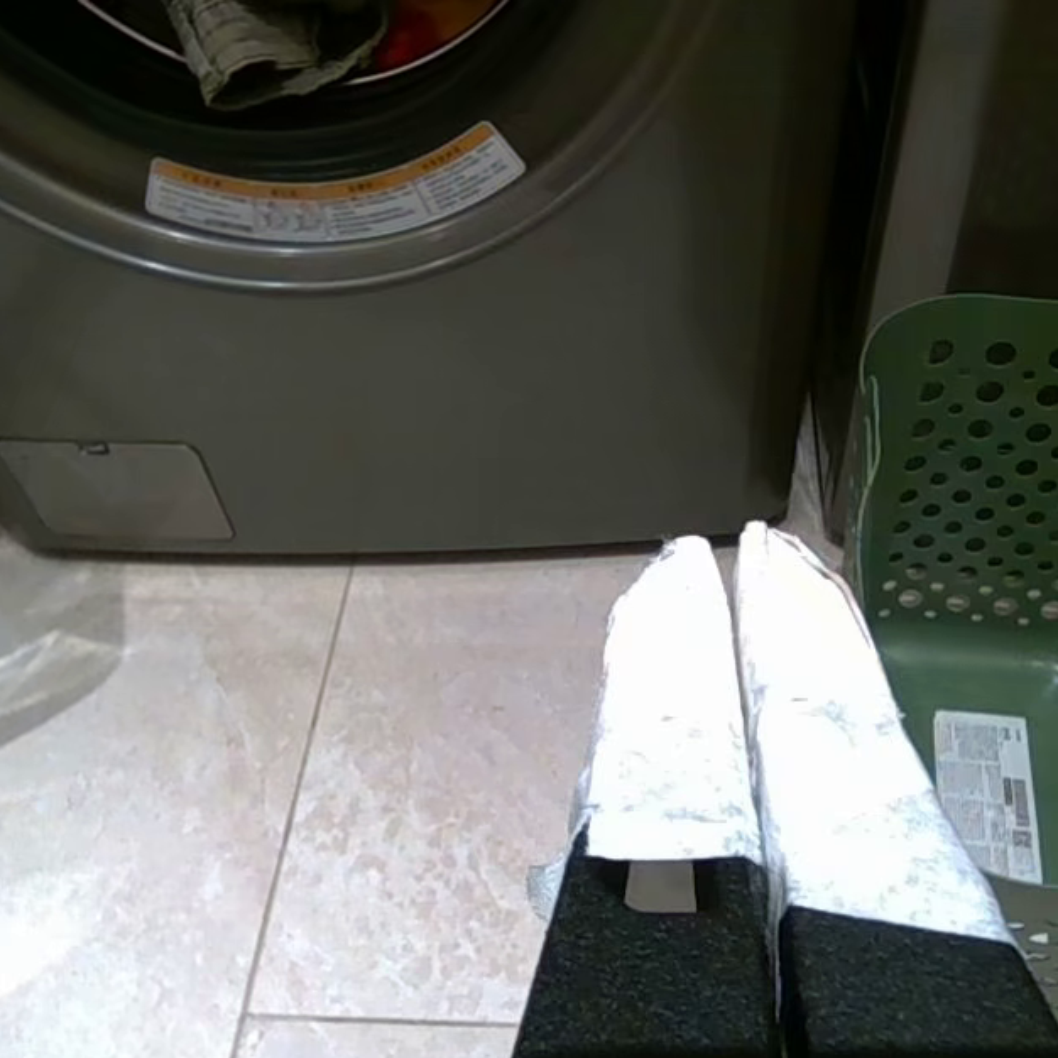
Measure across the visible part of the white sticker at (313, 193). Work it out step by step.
Physical size ~ 24.2 cm
Edge pixels: (148, 212), (524, 169)
Size in the image = sqrt((524 - 148)**2 + (212 - 169)**2) = 378 px
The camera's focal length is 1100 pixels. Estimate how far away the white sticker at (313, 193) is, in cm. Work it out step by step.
Distance = focal length * physical size / size in the image = 1100 * 24.2 / 378 = 70.4 cm
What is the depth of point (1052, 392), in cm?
70.0
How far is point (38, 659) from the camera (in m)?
0.877
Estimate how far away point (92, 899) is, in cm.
75.2
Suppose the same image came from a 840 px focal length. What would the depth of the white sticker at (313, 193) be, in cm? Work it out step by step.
Distance = focal length * physical size / size in the image = 840 * 24.2 / 378 = 53.8 cm
